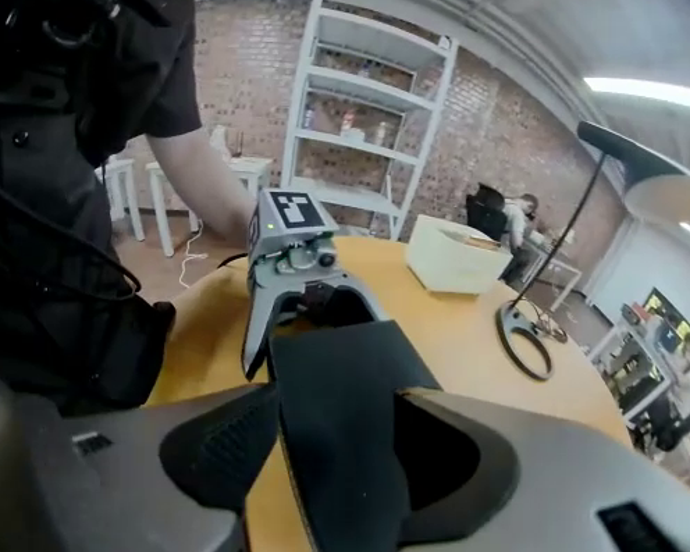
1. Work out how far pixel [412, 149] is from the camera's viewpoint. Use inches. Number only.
79.1
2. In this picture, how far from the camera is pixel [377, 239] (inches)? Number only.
24.2
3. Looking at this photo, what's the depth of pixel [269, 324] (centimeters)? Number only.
17.2
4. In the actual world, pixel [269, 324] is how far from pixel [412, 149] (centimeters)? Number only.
243.0
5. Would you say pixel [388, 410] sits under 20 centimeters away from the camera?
yes
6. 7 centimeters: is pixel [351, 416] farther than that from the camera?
yes
